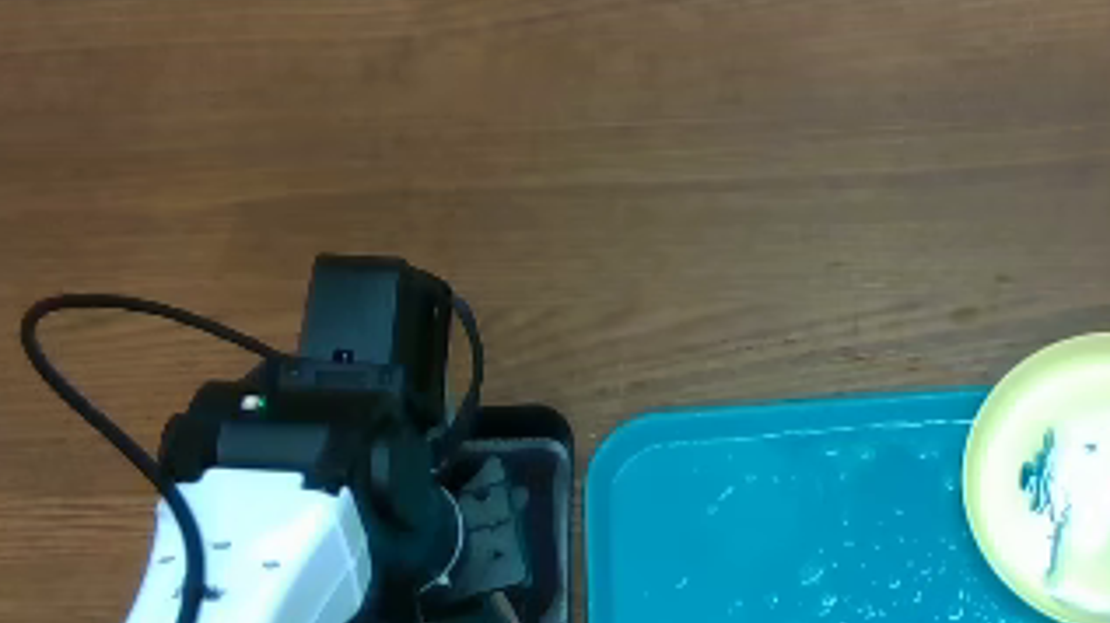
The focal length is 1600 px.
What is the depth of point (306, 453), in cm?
55.8
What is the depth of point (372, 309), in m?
0.644
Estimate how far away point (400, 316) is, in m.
0.657
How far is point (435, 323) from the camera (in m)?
0.677
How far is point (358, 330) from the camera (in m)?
0.643
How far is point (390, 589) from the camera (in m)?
0.704
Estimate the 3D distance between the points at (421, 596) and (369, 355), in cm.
13.6
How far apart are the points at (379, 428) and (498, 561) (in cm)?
17.1
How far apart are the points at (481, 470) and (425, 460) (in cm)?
13.3
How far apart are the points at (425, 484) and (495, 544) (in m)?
0.126
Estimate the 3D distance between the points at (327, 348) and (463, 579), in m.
0.146
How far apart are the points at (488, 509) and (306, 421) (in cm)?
18.7
